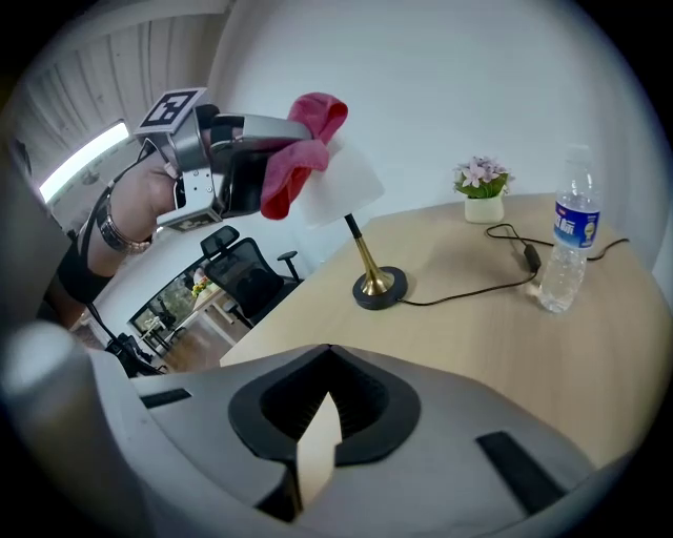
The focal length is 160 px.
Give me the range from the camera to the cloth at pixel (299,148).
12.9 centimetres.

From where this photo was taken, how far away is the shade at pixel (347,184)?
21.9 centimetres.

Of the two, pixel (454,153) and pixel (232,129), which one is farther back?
Pixel (454,153).

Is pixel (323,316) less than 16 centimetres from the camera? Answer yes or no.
No.

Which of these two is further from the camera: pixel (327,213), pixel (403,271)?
Pixel (403,271).

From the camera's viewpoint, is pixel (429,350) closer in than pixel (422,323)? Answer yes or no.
Yes.

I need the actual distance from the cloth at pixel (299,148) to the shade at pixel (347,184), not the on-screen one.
10.5 centimetres.

